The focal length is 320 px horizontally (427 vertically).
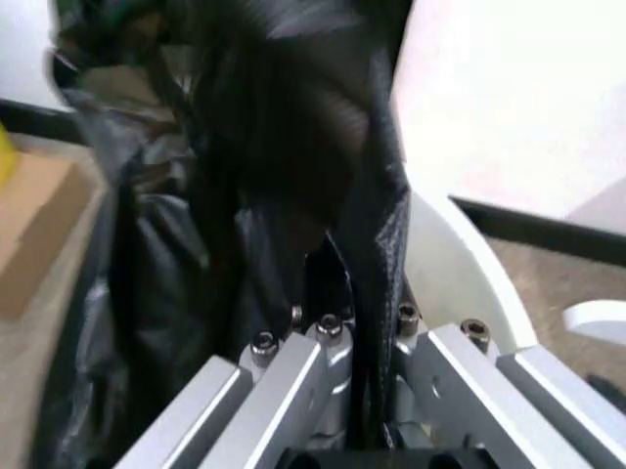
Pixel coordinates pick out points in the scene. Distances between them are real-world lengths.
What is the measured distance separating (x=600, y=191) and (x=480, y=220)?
0.502 feet

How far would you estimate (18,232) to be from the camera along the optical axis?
413 millimetres

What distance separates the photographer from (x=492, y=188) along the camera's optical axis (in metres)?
0.476

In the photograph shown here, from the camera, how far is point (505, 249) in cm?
54.8

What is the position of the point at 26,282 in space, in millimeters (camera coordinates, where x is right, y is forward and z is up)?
(-386, 425, -46)

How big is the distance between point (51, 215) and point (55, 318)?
11.1 cm

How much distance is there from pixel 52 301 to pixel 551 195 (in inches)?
28.70

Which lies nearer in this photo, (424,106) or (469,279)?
(469,279)

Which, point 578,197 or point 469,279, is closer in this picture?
point 469,279

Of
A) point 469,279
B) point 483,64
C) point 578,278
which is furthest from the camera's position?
point 578,278

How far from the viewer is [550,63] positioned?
35.6 centimetres

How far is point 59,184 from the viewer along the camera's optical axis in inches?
17.98

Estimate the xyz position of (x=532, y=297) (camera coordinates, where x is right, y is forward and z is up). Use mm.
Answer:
(360, 511, -73)

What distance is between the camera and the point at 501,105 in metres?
0.396

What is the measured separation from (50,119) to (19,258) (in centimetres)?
24.2

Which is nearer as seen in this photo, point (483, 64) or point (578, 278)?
point (483, 64)

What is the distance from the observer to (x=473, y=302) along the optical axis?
0.241 meters

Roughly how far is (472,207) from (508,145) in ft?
0.326

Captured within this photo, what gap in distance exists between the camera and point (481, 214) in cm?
51.8

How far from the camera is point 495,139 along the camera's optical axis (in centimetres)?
42.7

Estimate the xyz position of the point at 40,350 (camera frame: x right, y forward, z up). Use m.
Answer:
(-0.350, 0.406, -0.109)

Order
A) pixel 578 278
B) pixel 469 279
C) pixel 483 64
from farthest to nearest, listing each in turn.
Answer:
pixel 578 278
pixel 483 64
pixel 469 279

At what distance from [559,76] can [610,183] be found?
0.165m
